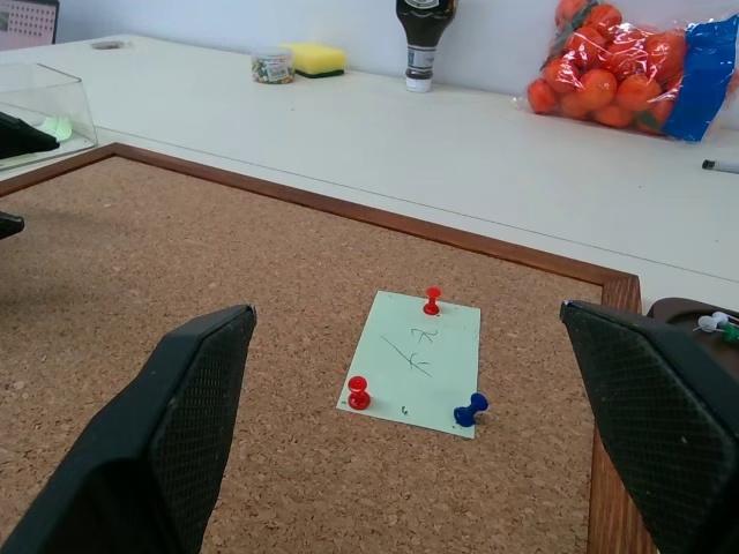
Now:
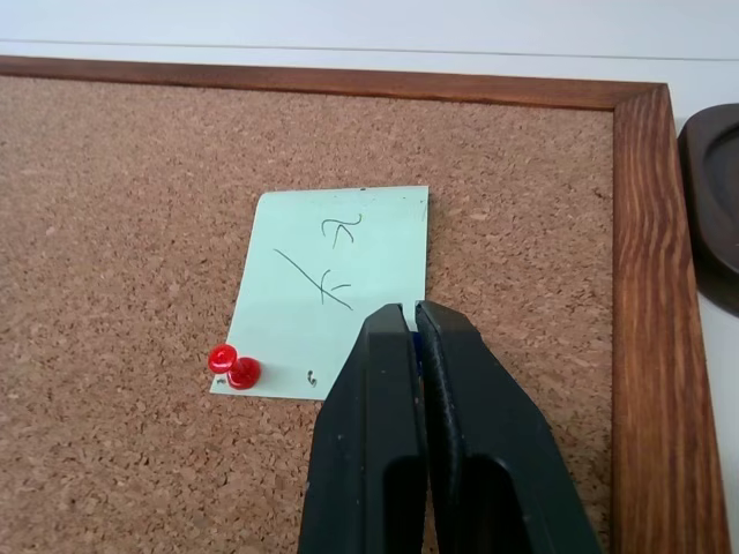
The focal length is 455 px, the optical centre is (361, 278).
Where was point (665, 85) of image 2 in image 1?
[637, 277]
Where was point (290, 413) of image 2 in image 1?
[390, 429]
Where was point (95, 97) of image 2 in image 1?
[234, 198]
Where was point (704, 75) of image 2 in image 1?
[665, 275]
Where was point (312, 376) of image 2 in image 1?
[404, 410]
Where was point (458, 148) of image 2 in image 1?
[499, 289]
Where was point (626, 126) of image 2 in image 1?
[610, 297]
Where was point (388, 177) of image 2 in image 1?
[452, 298]
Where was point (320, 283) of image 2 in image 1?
[410, 359]
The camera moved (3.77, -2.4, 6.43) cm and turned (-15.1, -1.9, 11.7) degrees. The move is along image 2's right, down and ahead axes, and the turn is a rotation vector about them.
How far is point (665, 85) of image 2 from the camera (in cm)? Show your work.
In image 1: (637, 277)
Lens distortion: small
Corrected for the turn = (637, 277) rotated by (15.1, 1.9, -11.7) degrees = (655, 90)
Shift in x = 655 - 665 = -10 px
Pixels from centre = 655 - 361 = 294 px
Depth = (focal length · move right - pixels from centre · move ahead) / shift = (455 · 3.77 - 294 · 6.43) / (-10) = (1715.35 - 1890.42) / (-10) = -175.07 / (-10) = 17.5 cm
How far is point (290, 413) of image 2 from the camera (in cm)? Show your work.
In image 1: (390, 429)
Lens distortion: small
Corrected for the turn = (390, 429) rotated by (15.1, 1.9, -11.7) degrees = (420, 295)
Shift in x = 420 - 290 = 130 px
Pixels from centre = 420 - 361 = 59 px
Depth = (focal length · move right - pixels from centre · move ahead) / shift = (455 · 3.77 - 59 · 6.43) / 130 = (1715.35 - 379.37) / 130 = 1335.98 / 130 = 10.3 cm
